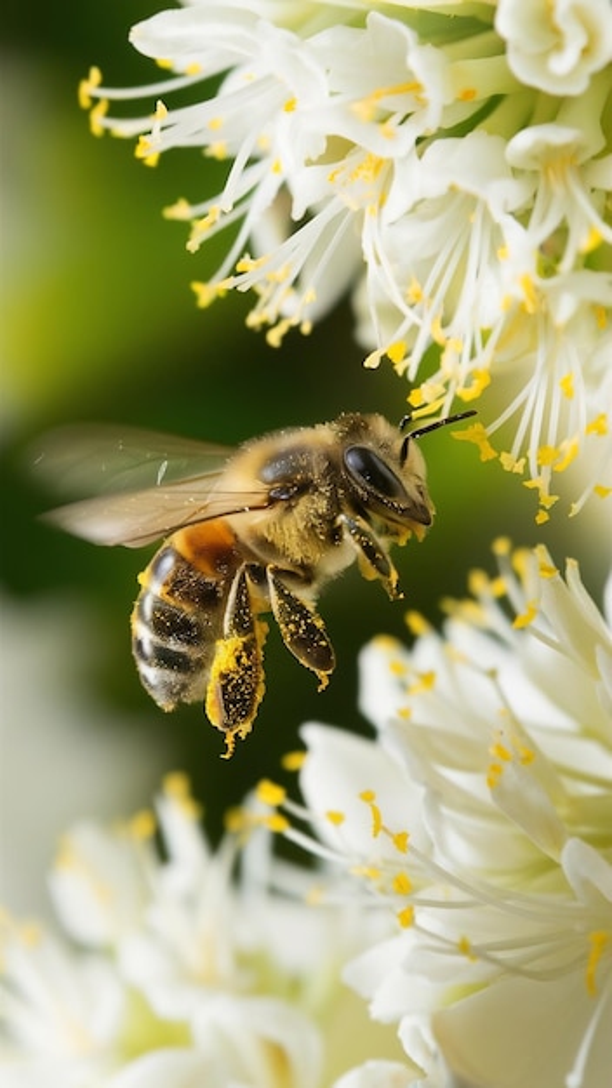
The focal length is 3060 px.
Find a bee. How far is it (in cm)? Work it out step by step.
Location: (246, 541)
Endpoints: (141, 579), (472, 412)
Size in pixels = √((472 - 141)² + (579 - 412)²) = 371 px
Physical size ≈ 1.2 cm
Distance from the camera = focal length × physical size / size in pixels = 3060 × 1.2 / 371 = 9.9 cm
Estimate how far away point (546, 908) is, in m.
0.10
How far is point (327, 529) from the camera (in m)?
0.10
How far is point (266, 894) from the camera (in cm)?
12.6
